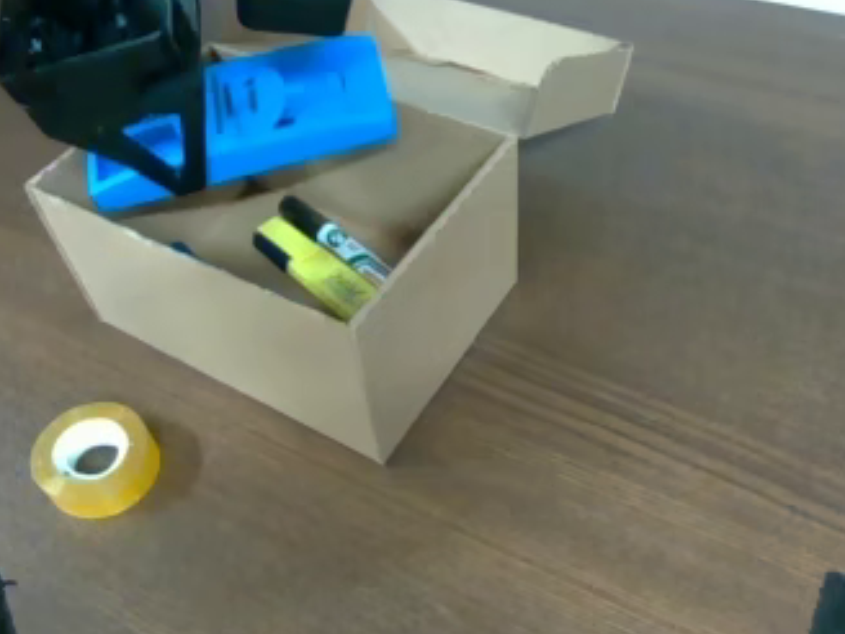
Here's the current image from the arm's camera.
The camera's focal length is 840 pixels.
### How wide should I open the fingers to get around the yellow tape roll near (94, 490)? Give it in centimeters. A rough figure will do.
5 centimeters.

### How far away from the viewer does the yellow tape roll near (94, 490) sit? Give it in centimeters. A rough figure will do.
38 centimeters.

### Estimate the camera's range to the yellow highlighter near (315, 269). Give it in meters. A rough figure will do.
0.47 meters.

